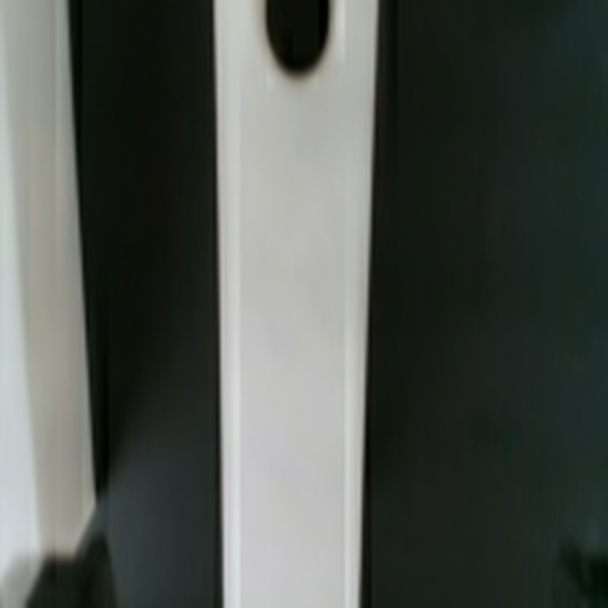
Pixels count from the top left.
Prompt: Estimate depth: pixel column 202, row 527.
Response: ~14.5 cm

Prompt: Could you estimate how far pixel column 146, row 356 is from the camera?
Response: ~13.8 cm

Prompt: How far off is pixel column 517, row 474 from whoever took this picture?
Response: ~14.3 cm

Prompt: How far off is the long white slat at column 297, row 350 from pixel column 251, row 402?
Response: ~1.2 cm

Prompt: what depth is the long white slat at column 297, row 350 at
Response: ~10.9 cm

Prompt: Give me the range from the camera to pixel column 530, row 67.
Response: ~12.8 cm

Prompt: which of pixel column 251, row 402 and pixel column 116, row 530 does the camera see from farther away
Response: Pixel column 116, row 530

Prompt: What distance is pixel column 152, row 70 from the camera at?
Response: ~12.7 cm

